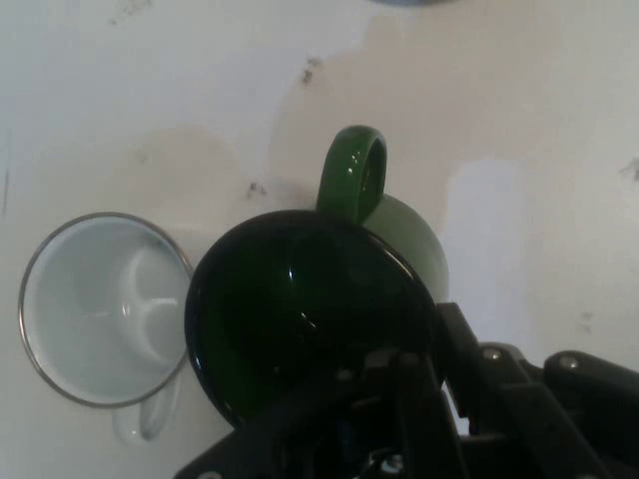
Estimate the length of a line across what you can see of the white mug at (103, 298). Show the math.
Actual size ≈ 8.6 cm
Edge pixels: (96, 407), (110, 212)
Apparent size = √((110 − 96)² + (407 − 212)²) = 196 px
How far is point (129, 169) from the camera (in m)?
0.350
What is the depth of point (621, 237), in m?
0.299
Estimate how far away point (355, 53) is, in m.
0.327
